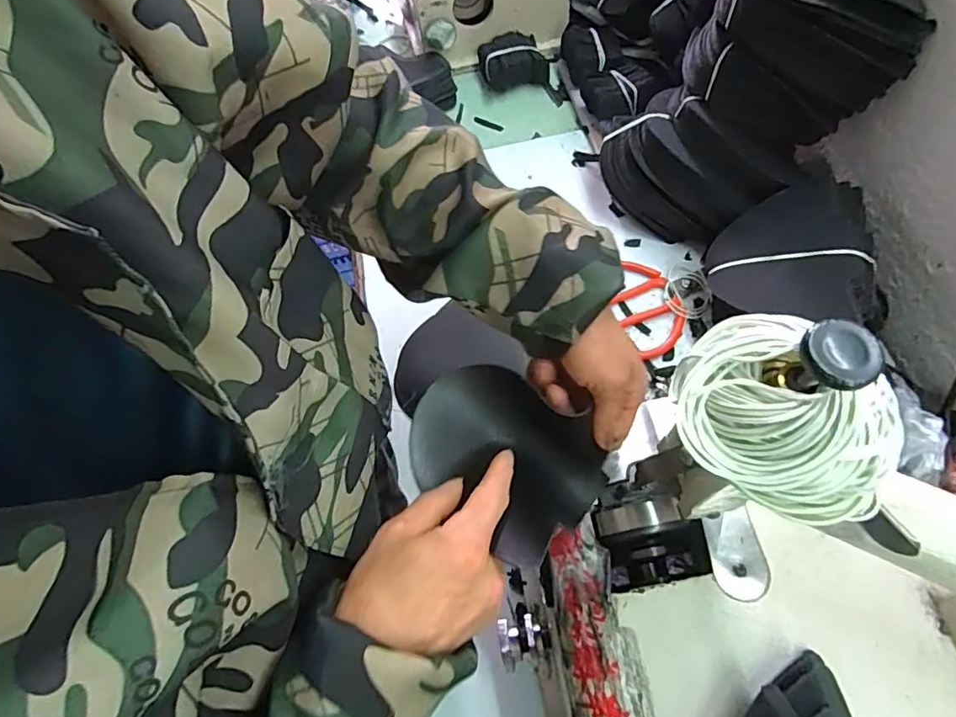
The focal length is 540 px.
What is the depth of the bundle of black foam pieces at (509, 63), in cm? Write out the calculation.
Opposite edges: (478, 64), (550, 64)
True span ≈ 10.8 cm
Apparent span = 550 − 478 = 72 px
Distance = focal length × true span ÷ apparent span = 540 × 10.8 ÷ 72 = 81.0 cm
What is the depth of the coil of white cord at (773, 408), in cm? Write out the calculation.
Opposite edges: (674, 422), (902, 422)
True span ≈ 8.5 cm
Apparent span = 902 − 674 = 228 px
Distance = focal length × true span ÷ apparent span = 540 × 8.5 ÷ 228 = 20.1 cm
